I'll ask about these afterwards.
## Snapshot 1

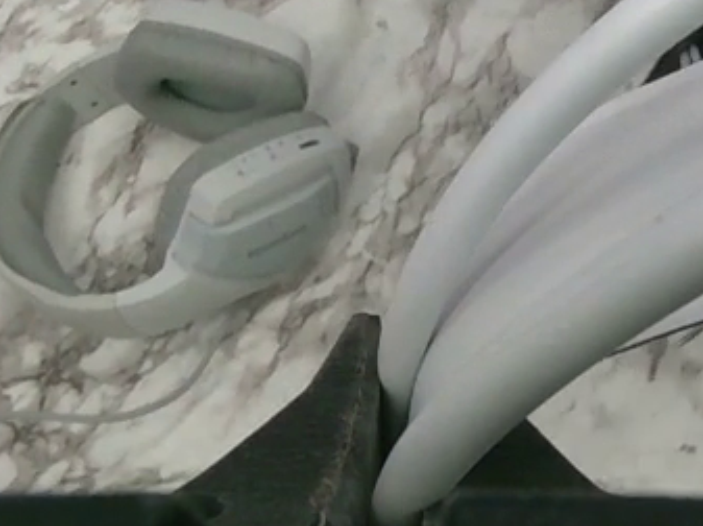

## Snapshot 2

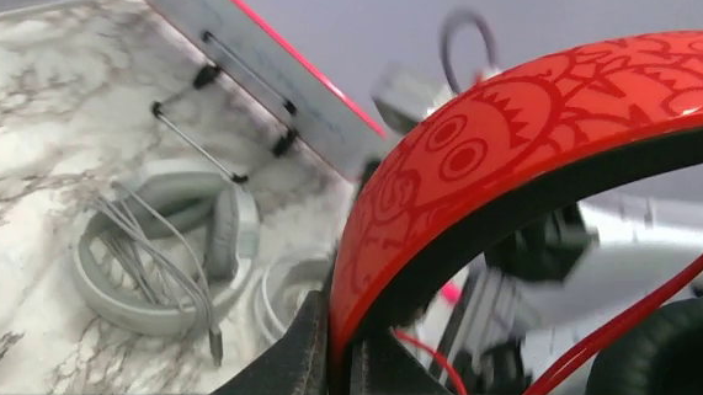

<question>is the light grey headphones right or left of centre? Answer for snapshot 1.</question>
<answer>left</answer>
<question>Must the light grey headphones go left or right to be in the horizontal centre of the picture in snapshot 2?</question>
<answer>right</answer>
